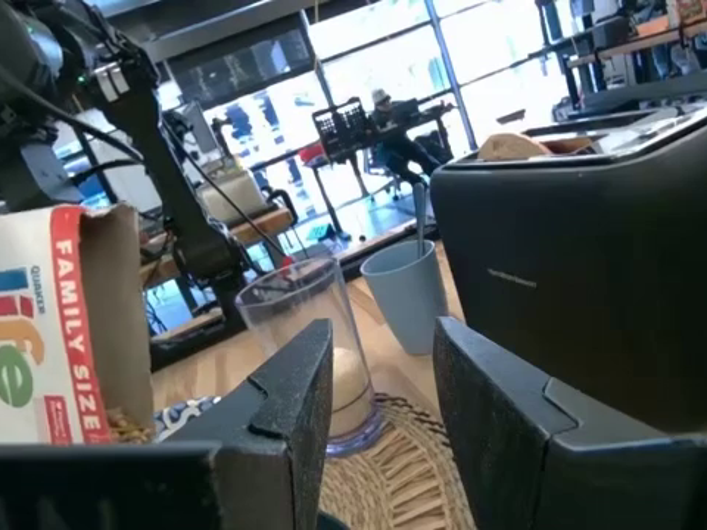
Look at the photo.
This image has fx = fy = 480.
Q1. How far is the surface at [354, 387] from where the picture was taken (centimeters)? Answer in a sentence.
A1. Relative to the camera, the surface at [354, 387] sits at a depth of 37.2 centimeters.

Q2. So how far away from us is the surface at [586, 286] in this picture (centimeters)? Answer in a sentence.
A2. The estimated depth of the surface at [586, 286] from the camera is 28.3 centimeters.

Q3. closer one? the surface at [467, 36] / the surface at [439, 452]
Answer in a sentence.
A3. Comparing the surface at [467, 36] with the surface at [439, 452], the nearer to the camera is the surface at [439, 452].

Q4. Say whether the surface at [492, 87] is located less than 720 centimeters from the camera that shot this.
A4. yes

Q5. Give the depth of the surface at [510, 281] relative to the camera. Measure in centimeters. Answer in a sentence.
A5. Measured from the camera, the surface at [510, 281] is 35.4 centimeters away.

